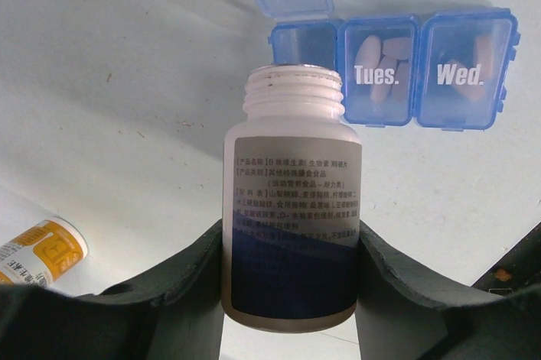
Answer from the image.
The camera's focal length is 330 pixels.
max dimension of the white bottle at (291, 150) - 3.2 inches
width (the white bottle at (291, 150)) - 1.8 inches
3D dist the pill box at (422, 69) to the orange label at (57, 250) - 12.7 inches
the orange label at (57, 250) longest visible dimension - 1.7 inches
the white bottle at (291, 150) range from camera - 3.9 inches
